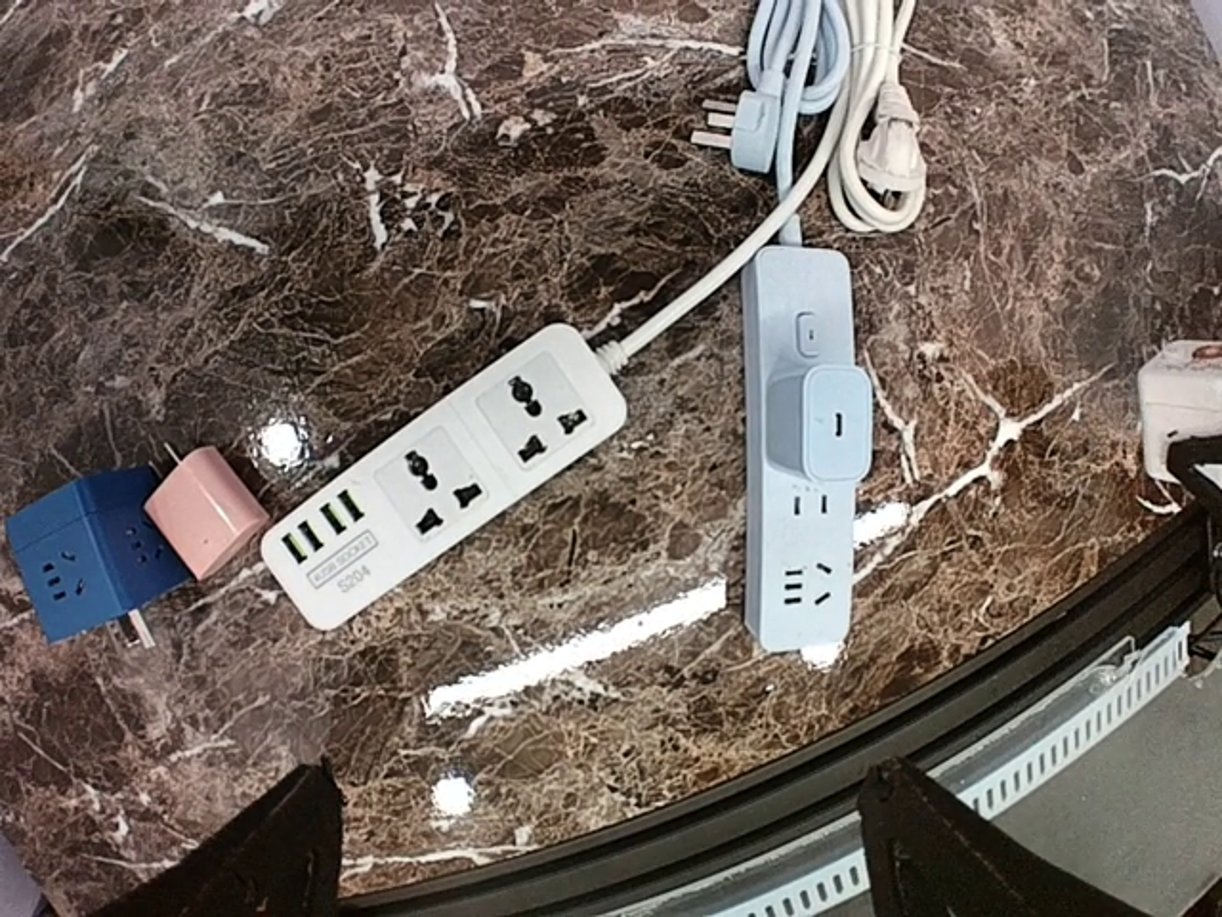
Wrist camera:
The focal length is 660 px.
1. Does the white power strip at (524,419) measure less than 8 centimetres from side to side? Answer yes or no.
Yes.
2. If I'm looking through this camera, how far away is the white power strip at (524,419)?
The white power strip at (524,419) has a depth from the camera of 24.9 centimetres.
